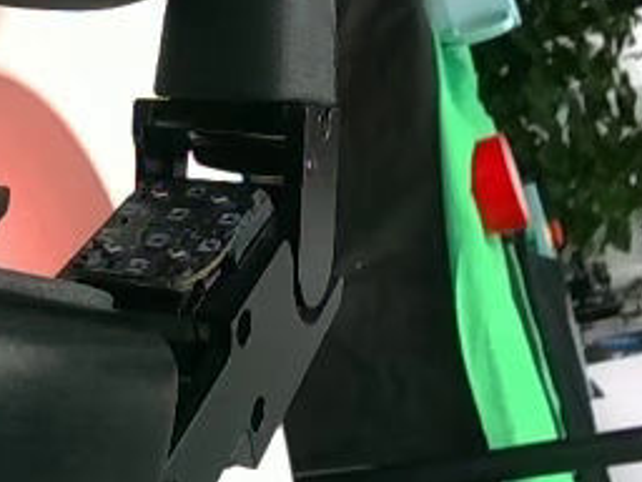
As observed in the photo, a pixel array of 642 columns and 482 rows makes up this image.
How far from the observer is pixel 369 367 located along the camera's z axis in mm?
908

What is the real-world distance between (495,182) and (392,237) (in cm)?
11.8

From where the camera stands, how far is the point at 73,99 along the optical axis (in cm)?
42.8

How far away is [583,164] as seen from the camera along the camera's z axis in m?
3.832

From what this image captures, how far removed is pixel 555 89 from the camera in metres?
3.873

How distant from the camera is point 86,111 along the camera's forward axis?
440mm

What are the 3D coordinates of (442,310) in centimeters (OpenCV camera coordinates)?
(10.4, 5.9, 90.4)

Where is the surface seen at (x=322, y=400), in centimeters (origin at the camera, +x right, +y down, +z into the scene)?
(-0.2, 13.9, 91.0)

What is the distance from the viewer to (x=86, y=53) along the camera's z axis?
45.8 centimetres

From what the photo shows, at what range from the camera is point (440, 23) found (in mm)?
1099

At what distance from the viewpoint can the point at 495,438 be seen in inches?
33.84

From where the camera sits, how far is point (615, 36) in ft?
13.046

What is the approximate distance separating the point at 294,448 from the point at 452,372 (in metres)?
0.153

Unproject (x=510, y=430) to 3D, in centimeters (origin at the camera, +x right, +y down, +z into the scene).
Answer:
(15.3, 15.4, 86.6)
